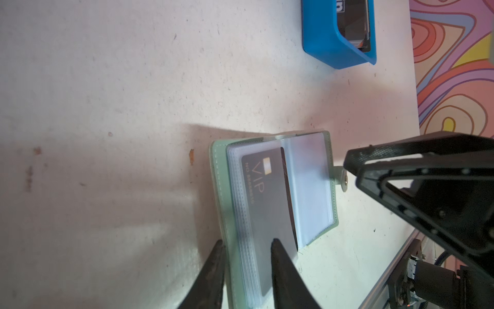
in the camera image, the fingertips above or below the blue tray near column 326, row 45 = below
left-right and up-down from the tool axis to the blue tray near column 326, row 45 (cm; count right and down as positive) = [+8.0, -9.9]
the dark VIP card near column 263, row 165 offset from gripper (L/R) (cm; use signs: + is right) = +1.2
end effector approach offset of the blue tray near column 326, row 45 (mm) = 133
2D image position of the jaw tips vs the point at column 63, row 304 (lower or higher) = higher
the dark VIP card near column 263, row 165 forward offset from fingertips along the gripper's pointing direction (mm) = 46
